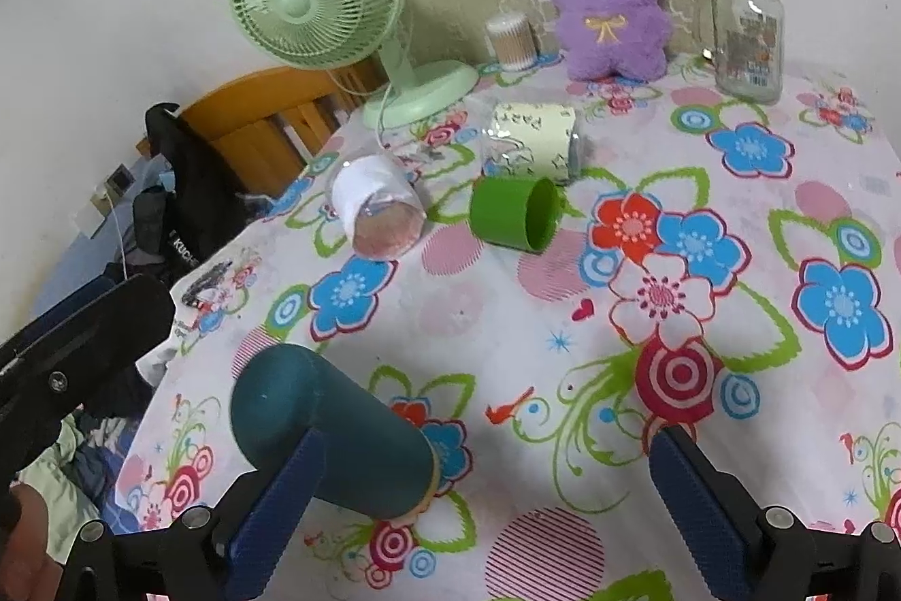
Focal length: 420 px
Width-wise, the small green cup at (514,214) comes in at 47 mm.
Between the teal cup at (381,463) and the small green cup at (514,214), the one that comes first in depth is the teal cup.
